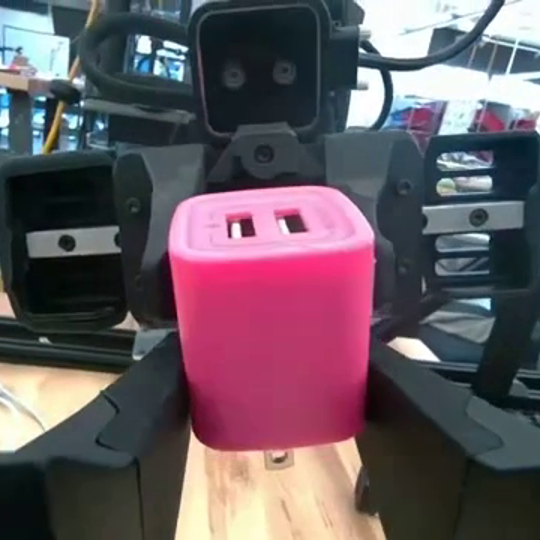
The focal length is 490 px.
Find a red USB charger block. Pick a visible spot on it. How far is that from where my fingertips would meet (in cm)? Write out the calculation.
Where the fingertips would meet: at (274, 360), depth ≈ 11.0 cm
Red USB charger block: at (270, 246), depth ≈ 8.2 cm
Forward = object depth - fingertip depth = 8.2 - 11.0 = -2.8 cm
Right of the fingertips ≈ -0.3 cm
Down from the fingertips ≈ -2.4 cm
Straight-line distance = √(forward² + right² + down²) = √((-2.8)² + (-0.3)² + (-2.4)²) = 3.7 cm
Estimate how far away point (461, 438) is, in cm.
6.2
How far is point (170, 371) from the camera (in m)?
0.084
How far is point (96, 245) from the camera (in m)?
0.184
